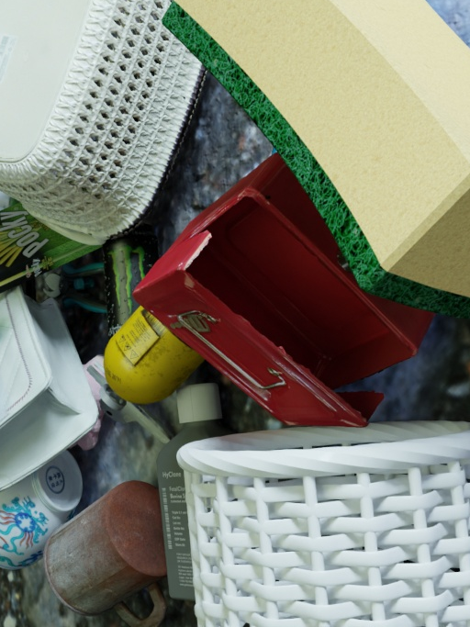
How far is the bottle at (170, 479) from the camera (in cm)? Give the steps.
Edge pixels: (219, 385), (168, 589)
True size ≈ 17.4 cm
Size in the image = √((219 − 168)² + (589 − 385)²) = 210 px
Focal length ≈ 840 px
Depth = focal length × true size / size in the image = 840 × 17.4 / 210 = 69.6 cm
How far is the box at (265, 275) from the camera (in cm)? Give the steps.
Edge pixels: (186, 225), (383, 398)
True size ≈ 17.6 cm
Size in the image = √((383 − 186)² + (398 − 225)²) = 262 px
Depth = focal length × true size / size in the image = 840 × 17.6 / 262 = 56.4 cm
